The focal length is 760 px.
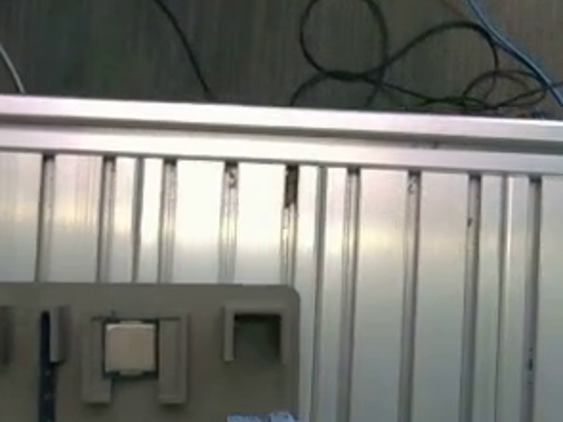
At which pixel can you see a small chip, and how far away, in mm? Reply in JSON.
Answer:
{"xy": [130, 346], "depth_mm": 464}

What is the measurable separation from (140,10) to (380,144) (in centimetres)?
98.3

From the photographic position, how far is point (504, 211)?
0.511 meters

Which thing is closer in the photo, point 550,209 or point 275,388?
point 275,388

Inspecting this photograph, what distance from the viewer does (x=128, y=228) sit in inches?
19.38

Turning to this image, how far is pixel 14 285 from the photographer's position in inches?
18.63

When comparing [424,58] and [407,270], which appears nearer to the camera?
[407,270]

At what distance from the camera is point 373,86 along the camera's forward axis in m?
1.399

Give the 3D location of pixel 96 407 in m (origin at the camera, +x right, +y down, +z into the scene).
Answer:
(-0.117, 0.124, 0.464)

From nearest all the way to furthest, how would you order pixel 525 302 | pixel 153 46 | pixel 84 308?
pixel 84 308, pixel 525 302, pixel 153 46

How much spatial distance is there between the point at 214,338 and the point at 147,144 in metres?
0.135

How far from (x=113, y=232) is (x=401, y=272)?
0.622ft

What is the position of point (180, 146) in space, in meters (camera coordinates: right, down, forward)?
(-0.067, -0.041, 0.501)

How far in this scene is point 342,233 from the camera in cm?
50.1

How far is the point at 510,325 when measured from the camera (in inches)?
19.62

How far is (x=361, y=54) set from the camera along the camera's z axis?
4.610ft

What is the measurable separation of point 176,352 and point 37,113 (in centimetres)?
18.1

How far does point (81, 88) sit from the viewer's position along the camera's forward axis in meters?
1.366
